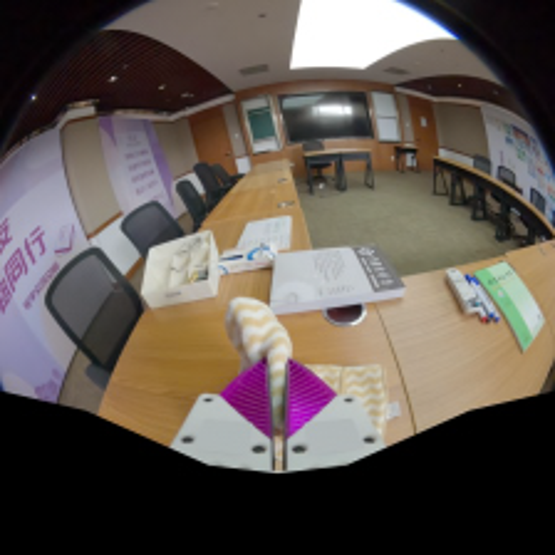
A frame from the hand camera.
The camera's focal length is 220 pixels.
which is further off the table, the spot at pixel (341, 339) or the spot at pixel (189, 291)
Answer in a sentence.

It's the spot at pixel (189, 291).

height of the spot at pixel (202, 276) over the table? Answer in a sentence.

Its height is 0.051 m.

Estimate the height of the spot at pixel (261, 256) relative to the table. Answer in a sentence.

Its height is 0.032 m.

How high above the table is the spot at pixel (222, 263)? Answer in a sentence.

Its height is 0.031 m.

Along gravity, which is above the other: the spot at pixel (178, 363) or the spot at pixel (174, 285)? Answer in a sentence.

It's the spot at pixel (174, 285).

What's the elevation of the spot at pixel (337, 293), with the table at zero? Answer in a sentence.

It's 0.027 m up.

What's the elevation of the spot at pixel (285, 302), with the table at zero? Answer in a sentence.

Its height is 0.026 m.

